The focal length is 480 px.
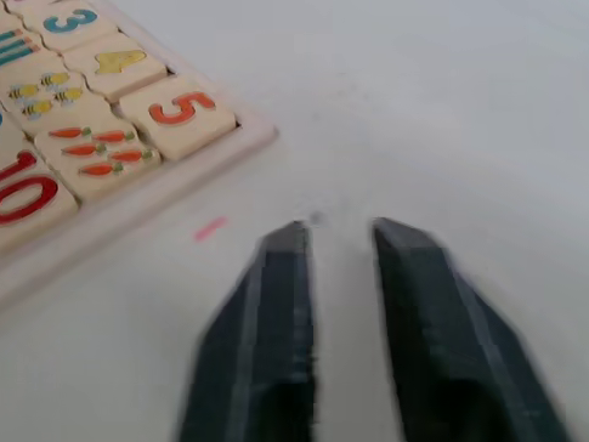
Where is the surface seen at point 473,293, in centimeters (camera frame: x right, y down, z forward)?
(2.7, 1.1, 7.3)

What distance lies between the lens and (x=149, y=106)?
166mm

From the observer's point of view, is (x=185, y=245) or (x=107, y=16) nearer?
(x=185, y=245)

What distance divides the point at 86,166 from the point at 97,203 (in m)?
0.015

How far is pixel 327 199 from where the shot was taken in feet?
0.471

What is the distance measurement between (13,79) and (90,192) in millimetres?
68

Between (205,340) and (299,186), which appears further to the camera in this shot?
(299,186)

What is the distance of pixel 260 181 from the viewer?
0.148m

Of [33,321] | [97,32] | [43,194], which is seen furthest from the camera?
[97,32]

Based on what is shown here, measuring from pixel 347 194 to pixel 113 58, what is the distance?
0.359 ft

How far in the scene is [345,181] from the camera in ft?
0.486

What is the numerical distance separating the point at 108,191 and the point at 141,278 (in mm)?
32

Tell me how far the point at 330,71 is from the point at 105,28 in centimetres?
9.8

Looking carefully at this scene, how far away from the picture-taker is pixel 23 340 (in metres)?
0.115

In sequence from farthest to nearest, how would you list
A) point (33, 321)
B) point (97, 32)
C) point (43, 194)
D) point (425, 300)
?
point (97, 32), point (43, 194), point (33, 321), point (425, 300)

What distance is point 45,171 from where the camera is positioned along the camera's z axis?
0.144 meters

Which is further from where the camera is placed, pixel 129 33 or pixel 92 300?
pixel 129 33

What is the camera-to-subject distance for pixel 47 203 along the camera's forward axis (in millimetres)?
137

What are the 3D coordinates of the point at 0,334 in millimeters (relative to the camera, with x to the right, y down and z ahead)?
(-72, 28, 116)

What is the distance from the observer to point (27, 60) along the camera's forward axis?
0.586ft

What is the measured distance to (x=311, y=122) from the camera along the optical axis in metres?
0.165

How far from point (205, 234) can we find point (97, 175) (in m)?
0.041

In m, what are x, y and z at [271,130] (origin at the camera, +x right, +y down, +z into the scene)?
(-0.008, -0.031, 0.162)
